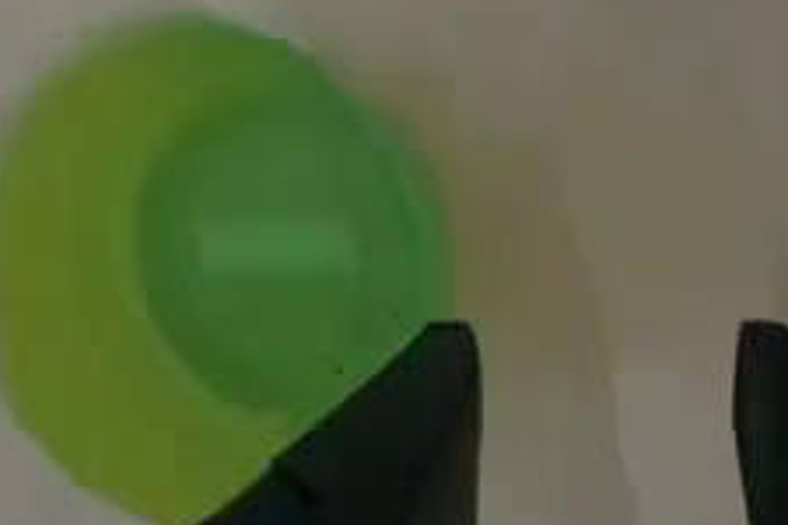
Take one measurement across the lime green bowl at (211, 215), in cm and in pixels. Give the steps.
Physical span ≈ 11.2 cm
Edges: (8, 398), (355, 103)
Span in the image = sqrt((355 - 8)^2 + (398 - 103)^2) = 455 px
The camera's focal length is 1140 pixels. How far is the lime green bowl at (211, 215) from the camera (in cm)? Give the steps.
Distance from the camera = focal length * physical span / span in the image = 1140 * 11.2 / 455 = 28.1 cm
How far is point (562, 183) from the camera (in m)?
0.283
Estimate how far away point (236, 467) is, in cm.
29.1
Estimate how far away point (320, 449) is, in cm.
7.6
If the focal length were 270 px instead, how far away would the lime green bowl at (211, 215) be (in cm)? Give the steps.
Distance from the camera = focal length * physical span / span in the image = 270 * 11.2 / 455 = 6.6 cm
